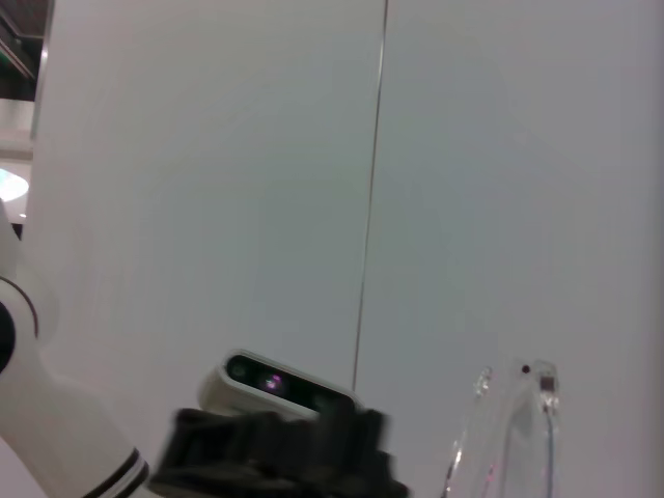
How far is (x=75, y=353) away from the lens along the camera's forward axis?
707 millimetres

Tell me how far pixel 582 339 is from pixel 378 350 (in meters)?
0.233

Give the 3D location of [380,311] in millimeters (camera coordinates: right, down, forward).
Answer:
(47, 70, 719)

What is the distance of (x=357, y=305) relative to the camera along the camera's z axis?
2.358 feet

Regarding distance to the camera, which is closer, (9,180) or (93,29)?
(93,29)

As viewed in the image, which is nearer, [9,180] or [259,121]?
[259,121]

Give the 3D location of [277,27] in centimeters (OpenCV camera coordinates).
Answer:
(-7.2, -26.2, 74.1)

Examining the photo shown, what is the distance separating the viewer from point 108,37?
0.738 metres

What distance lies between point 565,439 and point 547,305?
0.152 metres

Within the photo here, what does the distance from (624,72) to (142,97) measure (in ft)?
1.842

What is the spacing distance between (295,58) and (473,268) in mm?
321

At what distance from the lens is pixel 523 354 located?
720 mm

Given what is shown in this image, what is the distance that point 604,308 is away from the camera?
28.49 inches

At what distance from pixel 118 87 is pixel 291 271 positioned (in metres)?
0.292

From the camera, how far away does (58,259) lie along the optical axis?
2.344 feet

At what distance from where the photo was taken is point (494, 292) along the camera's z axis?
0.723 meters

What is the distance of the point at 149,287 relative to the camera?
2.347 ft

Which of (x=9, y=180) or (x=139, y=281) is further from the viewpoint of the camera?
(x=9, y=180)

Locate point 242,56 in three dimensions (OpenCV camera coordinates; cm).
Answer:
(-11.3, -22.7, 73.8)

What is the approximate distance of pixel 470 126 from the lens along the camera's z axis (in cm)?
73.2

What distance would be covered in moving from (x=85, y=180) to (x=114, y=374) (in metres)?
0.223
